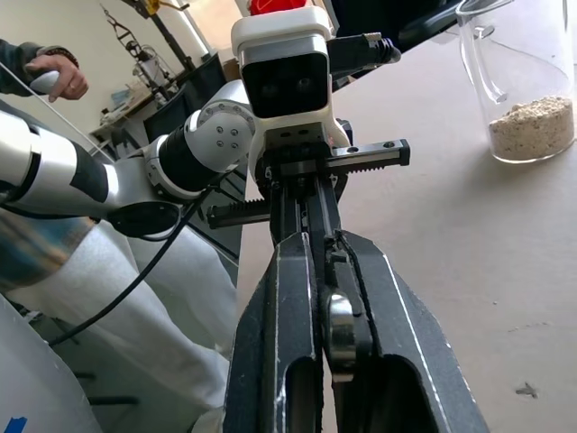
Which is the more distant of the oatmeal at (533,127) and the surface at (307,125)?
I think the oatmeal at (533,127).
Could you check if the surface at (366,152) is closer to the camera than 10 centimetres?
no
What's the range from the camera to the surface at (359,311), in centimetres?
It's about 6.6 centimetres away.
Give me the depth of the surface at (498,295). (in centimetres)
It's 22.0 centimetres away.
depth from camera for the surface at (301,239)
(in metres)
Somewhere near 0.089 metres.
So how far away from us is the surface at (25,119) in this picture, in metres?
I'd estimate 0.271 metres.
